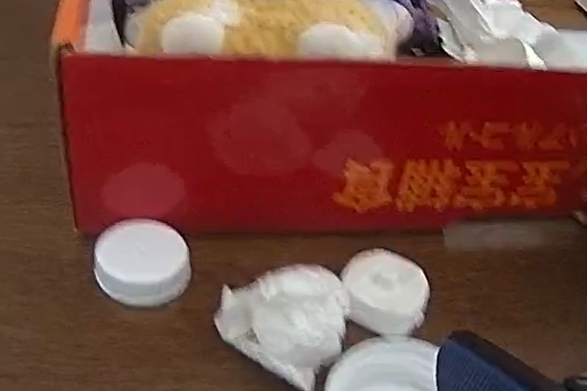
If you read the image row by row starting at the top edge, which of the white bottle cap at (140, 256) or the yellow plush toy comes up first? The yellow plush toy
If the photo were rotated 180 degrees, which side would the yellow plush toy end up on, right or left? Right
If the left half of the photo were blacked out, could you still see the yellow plush toy? No
